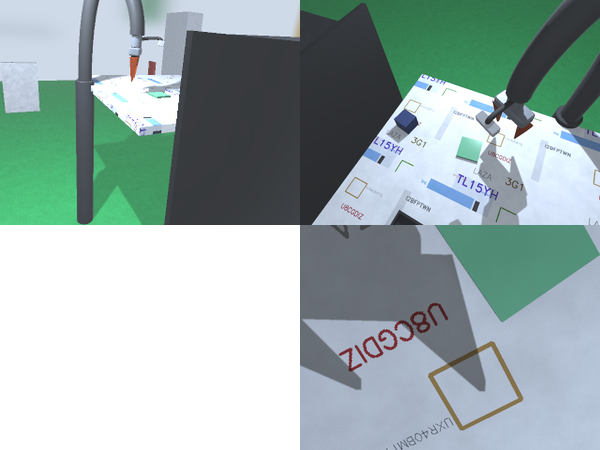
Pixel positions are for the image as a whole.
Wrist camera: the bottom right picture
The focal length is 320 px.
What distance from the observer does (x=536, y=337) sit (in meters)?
0.212

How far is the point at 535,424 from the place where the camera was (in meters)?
0.227

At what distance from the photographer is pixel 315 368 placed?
0.712ft

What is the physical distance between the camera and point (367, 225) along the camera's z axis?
0.643 ft

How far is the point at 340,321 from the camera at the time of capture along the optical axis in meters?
0.210

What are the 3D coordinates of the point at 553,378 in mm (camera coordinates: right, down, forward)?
(73, 29, 219)

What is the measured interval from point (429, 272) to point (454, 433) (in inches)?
4.54

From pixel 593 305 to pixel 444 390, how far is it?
4.55 inches

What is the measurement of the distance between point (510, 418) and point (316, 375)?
13.7 cm

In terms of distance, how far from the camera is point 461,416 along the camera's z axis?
225 mm

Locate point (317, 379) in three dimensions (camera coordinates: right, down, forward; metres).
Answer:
(-0.089, 0.028, 0.219)

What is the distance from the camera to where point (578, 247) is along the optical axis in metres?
0.190

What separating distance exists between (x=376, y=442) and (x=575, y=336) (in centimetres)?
15.9

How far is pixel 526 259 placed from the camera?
19.2 cm

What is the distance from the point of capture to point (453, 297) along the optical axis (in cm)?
20.6

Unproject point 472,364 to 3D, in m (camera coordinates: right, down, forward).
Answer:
(0.016, 0.019, 0.216)
